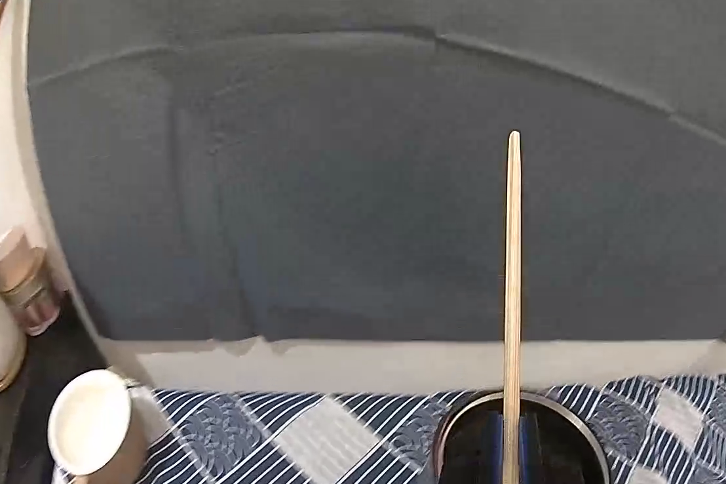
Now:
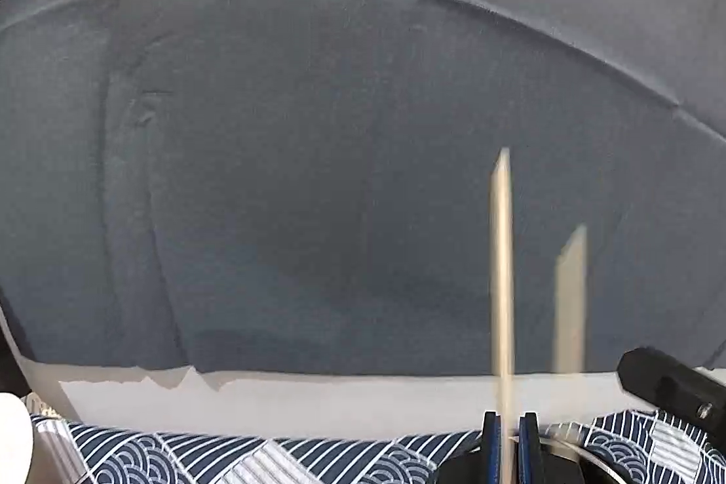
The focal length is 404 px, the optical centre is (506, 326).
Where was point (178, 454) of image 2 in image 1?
[250, 409]
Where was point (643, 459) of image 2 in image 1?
[644, 421]
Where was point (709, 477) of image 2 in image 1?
[708, 442]
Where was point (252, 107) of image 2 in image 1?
[305, 139]
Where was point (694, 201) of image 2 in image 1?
[696, 194]
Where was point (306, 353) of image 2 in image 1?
[357, 324]
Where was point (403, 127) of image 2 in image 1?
[431, 149]
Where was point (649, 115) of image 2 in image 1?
[646, 124]
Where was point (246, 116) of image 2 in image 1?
[300, 146]
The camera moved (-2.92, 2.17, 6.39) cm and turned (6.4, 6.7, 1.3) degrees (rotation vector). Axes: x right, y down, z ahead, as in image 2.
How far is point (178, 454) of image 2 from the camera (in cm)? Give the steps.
Same point in image 1: (250, 409)
Lens distortion: too large to triangulate
Depth: about 21.8 cm
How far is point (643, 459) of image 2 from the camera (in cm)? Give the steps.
Same point in image 1: (644, 421)
Lens distortion: too large to triangulate
Depth: about 40.3 cm
